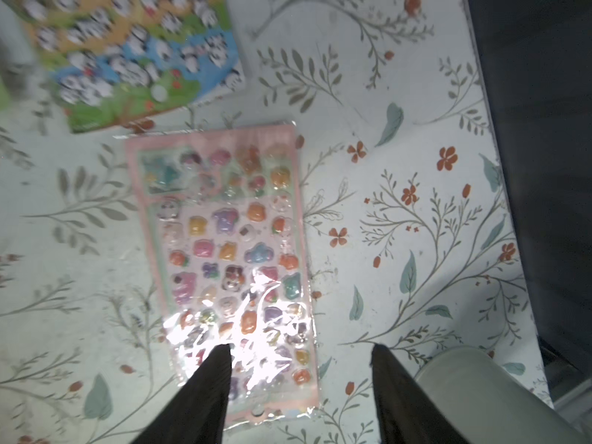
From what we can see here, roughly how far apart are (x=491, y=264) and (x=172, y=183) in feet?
0.811

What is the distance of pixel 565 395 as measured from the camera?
247 mm

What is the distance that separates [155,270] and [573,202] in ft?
1.011

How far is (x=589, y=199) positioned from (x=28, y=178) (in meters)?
0.364

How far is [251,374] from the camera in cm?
18.5

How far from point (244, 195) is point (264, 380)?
129 mm

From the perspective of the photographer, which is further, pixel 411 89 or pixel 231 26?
pixel 411 89

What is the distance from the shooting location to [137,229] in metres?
0.152

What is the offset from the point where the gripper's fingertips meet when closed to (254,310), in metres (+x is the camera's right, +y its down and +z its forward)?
(-0.032, 0.008, 0.080)

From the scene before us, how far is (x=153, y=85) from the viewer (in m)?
0.138

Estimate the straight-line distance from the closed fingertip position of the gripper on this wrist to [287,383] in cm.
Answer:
11.7

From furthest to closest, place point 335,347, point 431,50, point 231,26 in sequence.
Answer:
1. point 335,347
2. point 431,50
3. point 231,26

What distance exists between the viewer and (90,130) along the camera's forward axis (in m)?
0.138

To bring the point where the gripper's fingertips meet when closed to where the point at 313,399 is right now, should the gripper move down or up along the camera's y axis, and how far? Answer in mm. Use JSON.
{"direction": "down", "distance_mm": 82}

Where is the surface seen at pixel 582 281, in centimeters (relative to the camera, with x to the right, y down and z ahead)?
(24.8, 4.8, 20.7)

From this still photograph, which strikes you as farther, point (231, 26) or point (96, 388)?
point (96, 388)

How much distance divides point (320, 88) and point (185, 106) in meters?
0.080

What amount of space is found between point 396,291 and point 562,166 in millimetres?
154

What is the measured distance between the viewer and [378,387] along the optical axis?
0.089m

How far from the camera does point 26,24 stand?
124mm

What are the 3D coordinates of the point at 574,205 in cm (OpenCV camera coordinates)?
(21.8, -1.2, 18.7)

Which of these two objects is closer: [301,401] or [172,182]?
[172,182]

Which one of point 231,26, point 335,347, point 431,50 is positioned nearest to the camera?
point 231,26

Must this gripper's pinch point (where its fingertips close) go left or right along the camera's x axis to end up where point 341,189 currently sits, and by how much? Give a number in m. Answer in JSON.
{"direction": "right", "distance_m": 0.027}

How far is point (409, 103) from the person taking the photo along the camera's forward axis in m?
0.163

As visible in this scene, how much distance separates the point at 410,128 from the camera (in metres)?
0.167

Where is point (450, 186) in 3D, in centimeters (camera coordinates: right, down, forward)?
(11.5, -2.5, 18.1)
